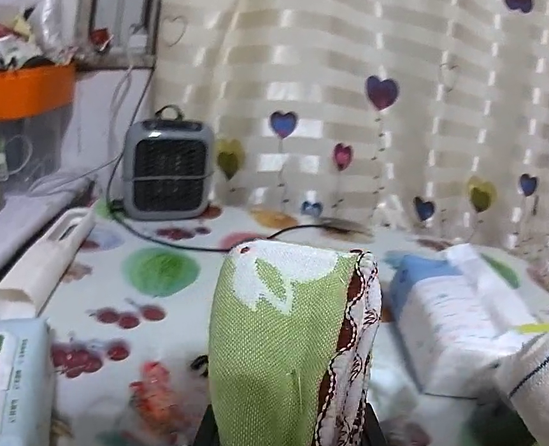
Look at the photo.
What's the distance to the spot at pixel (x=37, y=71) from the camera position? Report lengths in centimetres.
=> 50.8 cm
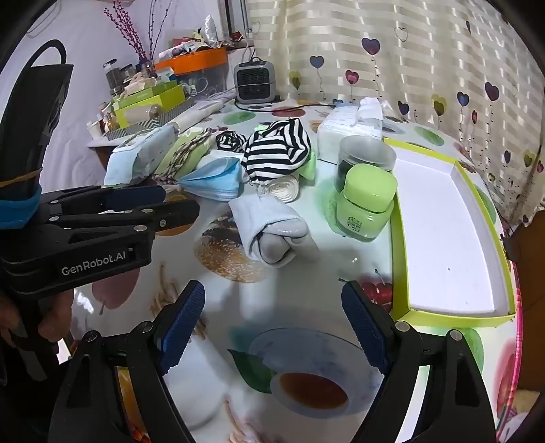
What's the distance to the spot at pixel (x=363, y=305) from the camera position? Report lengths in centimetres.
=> 8.5 cm
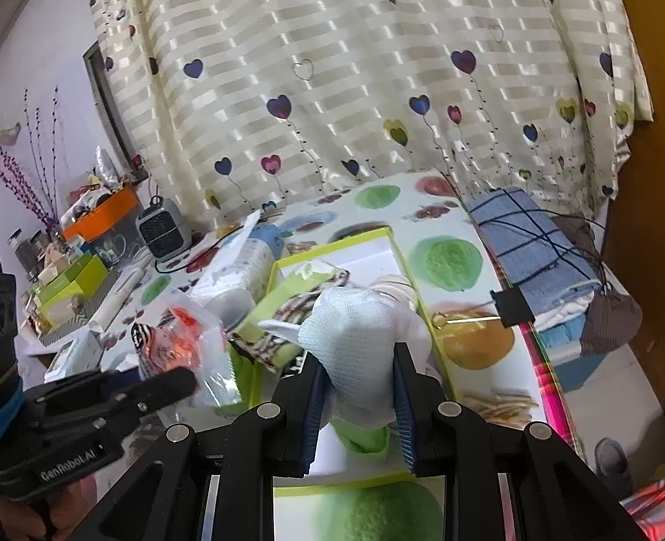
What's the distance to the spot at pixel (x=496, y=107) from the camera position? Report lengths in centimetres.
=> 57.8 cm
